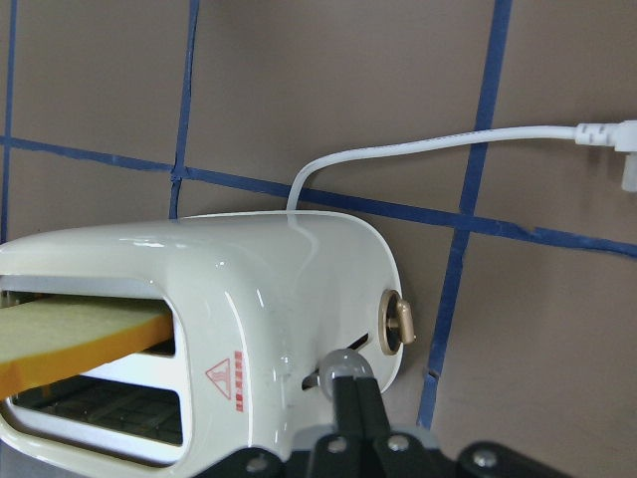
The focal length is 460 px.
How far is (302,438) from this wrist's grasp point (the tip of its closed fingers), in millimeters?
22

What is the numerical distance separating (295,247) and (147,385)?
0.094 m

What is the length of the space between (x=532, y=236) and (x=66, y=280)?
10.33 inches

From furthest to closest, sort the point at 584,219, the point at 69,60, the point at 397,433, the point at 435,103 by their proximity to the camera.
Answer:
the point at 69,60, the point at 435,103, the point at 584,219, the point at 397,433

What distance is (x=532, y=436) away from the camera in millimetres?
290

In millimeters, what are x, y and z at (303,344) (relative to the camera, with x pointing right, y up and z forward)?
(-9, -45, 190)

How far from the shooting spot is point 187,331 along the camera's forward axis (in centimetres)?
19.3

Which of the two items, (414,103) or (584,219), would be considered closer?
(584,219)

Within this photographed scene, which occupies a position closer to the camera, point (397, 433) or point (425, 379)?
point (397, 433)

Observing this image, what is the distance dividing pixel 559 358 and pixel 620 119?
5.70 inches

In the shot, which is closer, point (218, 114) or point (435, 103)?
point (435, 103)

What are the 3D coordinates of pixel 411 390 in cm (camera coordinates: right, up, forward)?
(6.1, -10.9, 32.2)

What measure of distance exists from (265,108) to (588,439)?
31.3cm

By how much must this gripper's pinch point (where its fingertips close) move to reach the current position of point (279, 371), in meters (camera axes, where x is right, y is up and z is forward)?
(-0.029, 0.007, 0.020)

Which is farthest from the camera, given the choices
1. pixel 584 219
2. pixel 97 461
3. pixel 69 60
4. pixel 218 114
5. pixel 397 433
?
pixel 69 60

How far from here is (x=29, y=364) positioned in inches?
6.85

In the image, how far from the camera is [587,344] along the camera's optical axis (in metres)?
0.273

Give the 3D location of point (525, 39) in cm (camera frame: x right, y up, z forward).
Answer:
(12.1, 11.8, 27.6)

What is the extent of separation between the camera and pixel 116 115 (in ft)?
1.395

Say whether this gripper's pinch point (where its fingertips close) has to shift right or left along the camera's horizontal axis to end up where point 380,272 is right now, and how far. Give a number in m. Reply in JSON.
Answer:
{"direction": "right", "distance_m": 0.023}

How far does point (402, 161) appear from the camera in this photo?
12.35 inches

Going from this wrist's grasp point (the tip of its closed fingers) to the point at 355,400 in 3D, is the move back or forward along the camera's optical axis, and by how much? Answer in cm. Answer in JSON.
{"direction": "back", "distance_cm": 2.0}

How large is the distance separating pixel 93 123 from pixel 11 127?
129 millimetres

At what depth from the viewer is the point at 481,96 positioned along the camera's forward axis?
0.289 metres

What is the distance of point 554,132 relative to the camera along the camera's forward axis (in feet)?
0.869

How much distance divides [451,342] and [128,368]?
0.200m

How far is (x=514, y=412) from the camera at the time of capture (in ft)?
0.964
